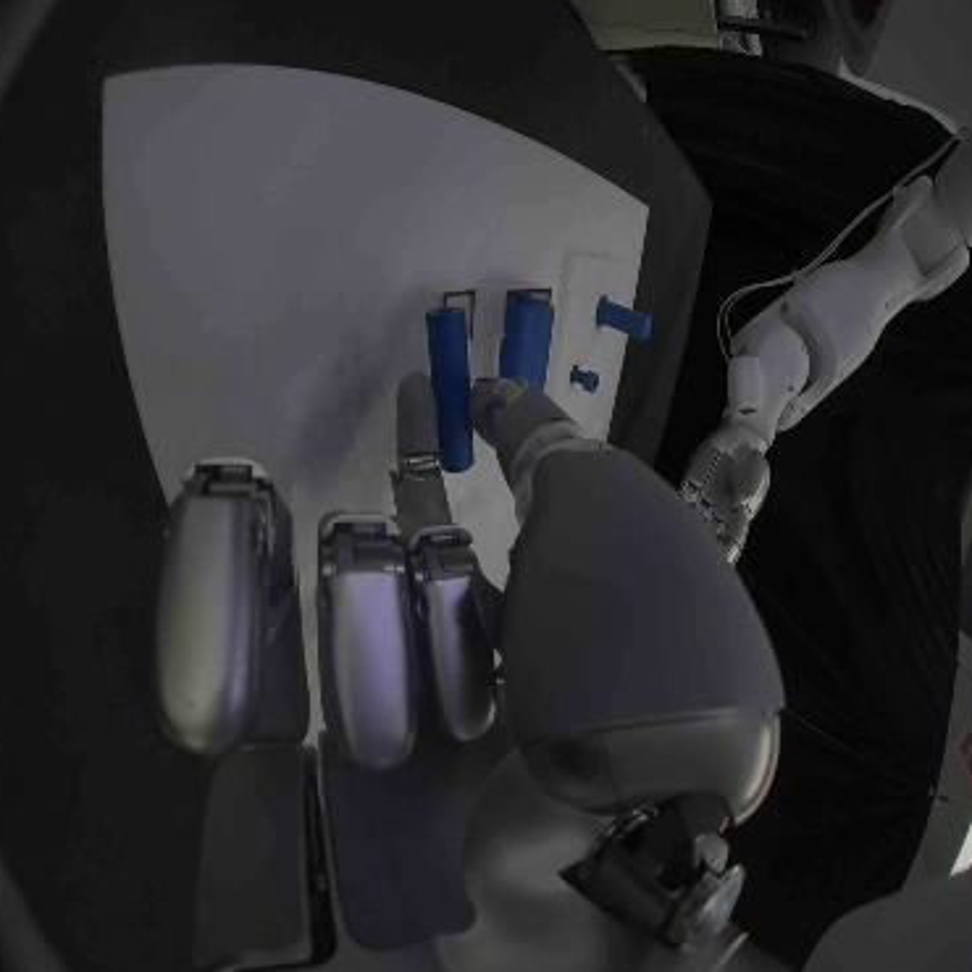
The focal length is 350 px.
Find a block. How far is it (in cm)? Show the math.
Location: (526, 334)
Edge pixels: (504, 337), (551, 345)
Size in pixels = sqrt((551 - 504)^2 + (345 - 337)^2) = 48 px
Actual size: about 2.5 cm
Depth = focal length * actual size / size in pixels = 350 * 2.5 / 48 = 18.2 cm
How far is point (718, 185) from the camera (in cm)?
100.5
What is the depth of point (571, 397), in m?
0.284
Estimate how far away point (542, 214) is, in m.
0.189
